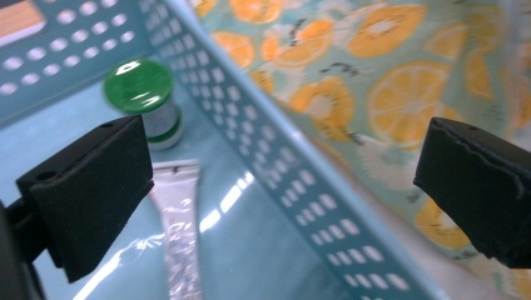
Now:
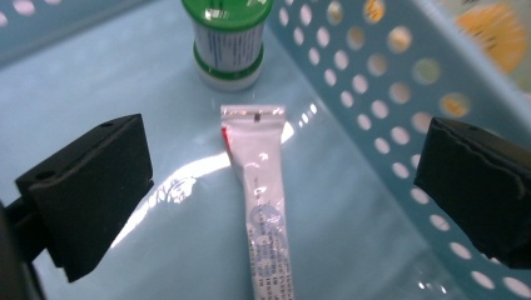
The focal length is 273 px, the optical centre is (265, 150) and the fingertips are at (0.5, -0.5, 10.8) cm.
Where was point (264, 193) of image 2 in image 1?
[179, 230]
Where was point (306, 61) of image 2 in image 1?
[215, 122]
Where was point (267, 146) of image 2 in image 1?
[182, 192]
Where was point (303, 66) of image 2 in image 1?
[215, 126]
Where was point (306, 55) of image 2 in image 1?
[213, 119]
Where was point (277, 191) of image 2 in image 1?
[190, 227]
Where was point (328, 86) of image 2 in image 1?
[231, 141]
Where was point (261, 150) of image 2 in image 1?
[177, 196]
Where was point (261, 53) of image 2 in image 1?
[178, 119]
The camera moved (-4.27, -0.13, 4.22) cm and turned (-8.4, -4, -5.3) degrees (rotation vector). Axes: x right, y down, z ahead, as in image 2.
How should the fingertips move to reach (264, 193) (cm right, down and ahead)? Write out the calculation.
Match in image 1: (179, 230)
Lens distortion: small
Corrected for the turn = (179, 230) rotated by (8.4, 4, 5.3) degrees = (197, 180)
Disparity in x = 197 - 264 = -67 px
Pixels from centre = 197 - 265 = -68 px
Depth = (focal length × move right - pixels from centre × move ahead) / disparity = (273 × (-4.27) - (-68) × 4.22) / (-67) = (-1165.71 - (-286.96)) / (-67) = -878.75 / (-67) = 13.1 cm
Right of the camera = (x - centre x) × depth / focal length = (264 - 265) × 13.1 / 273 = 0.0 cm
Down from the camera = (y - centre y) × depth / focal length = (193 - 150) × 13.1 / 273 = 2.1 cm
From the fingertips = (right, down, depth) - fingertips = (0.0, 2.1, 13.1) - (0.5, -0.5, 10.8) = (-0.5, 2.6, 2.3) cm
Between the fingers? no
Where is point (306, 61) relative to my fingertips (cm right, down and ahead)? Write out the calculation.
Match in image 1: (215, 122)
Lens distortion: small
Corrected for the turn = (215, 122) rotated by (8.4, 4, 5.3) degrees = (238, 77)
Disparity in x = 238 - 306 = -68 px
Pixels from centre = 238 - 265 = -27 px
Depth = (focal length × move right - pixels from centre × move ahead) / disparity = (273 × (-4.27) - (-27) × 4.22) / (-68) = (-1165.71 - (-113.94)) / (-68) = -1051.77 / (-68) = 15.5 cm
Right of the camera = (x - centre x) × depth / focal length = (306 - 265) × 15.5 / 273 = 2.3 cm
Down from the camera = (y - centre y) × depth / focal length = (61 - 150) × 15.5 / 273 = -5.1 cm
From the fingertips = (right, down, depth) - fingertips = (2.3, -5.1, 15.5) - (0.5, -0.5, 10.8) = (1.8, -4.6, 4.7) cm
Between the fingers? no
